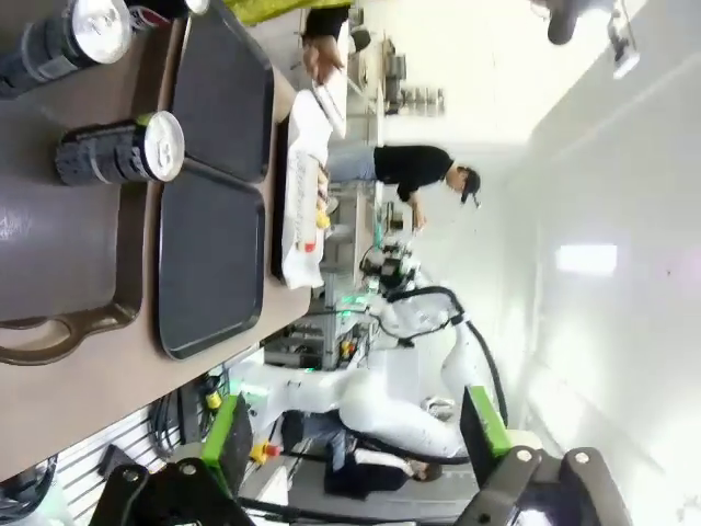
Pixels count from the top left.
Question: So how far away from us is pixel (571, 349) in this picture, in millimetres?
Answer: ~2905 millimetres

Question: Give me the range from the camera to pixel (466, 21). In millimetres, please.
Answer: ~4357 millimetres

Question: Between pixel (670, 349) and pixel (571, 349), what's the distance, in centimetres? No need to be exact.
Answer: ~137 centimetres

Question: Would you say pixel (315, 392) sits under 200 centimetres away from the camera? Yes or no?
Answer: yes

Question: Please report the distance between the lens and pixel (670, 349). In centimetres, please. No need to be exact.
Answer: ~157 centimetres

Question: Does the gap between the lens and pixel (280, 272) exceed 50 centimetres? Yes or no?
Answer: yes

